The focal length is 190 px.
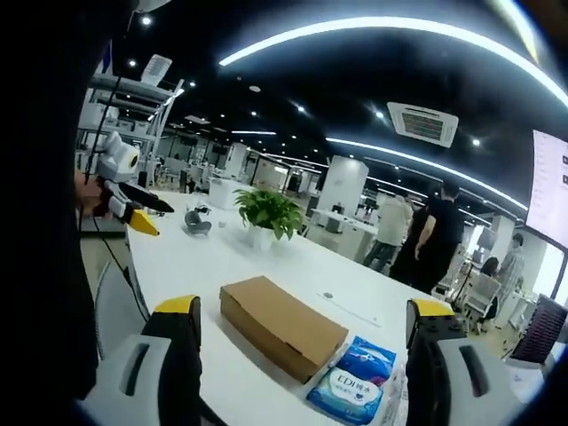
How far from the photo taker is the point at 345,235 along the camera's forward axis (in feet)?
11.28

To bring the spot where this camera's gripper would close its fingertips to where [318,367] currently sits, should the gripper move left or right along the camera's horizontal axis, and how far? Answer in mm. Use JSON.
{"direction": "right", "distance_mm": 25}

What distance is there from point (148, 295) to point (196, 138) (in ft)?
23.23

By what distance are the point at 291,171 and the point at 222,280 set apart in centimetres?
583.4

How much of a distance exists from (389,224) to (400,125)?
149.7cm

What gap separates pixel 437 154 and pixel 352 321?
13.295 feet

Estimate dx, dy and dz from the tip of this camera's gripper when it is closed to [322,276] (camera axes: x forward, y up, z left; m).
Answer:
(0.736, -0.231, -0.104)

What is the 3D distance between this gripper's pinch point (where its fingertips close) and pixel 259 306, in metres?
0.32

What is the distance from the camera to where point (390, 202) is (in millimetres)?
2566

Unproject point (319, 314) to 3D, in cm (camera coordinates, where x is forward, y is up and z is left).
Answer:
(42.5, -24.7, -5.4)

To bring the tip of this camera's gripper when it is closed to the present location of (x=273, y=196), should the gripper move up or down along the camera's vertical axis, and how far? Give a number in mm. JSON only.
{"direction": "up", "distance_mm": 155}

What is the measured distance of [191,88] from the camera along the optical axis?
3.01 meters

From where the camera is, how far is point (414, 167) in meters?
4.48

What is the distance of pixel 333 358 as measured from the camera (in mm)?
373

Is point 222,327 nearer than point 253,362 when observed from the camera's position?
No

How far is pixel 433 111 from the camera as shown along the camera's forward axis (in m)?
1.48

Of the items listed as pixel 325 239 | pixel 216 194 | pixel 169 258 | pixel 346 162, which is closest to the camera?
pixel 169 258

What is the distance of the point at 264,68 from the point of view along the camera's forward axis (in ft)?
7.19

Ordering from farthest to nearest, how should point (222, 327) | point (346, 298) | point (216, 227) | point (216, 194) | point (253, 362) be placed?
1. point (216, 194)
2. point (216, 227)
3. point (346, 298)
4. point (222, 327)
5. point (253, 362)

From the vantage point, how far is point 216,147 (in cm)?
599.9

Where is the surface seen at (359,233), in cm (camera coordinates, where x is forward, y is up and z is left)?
(323.9, -30.4, -110.5)

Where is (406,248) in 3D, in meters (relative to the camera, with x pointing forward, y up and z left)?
(1.887, -0.359, -1.241)

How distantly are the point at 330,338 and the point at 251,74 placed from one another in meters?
3.51

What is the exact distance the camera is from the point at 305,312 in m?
0.42

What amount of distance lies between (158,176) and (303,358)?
6.13m

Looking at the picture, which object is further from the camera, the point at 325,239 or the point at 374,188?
the point at 374,188

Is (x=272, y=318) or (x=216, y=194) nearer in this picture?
(x=272, y=318)
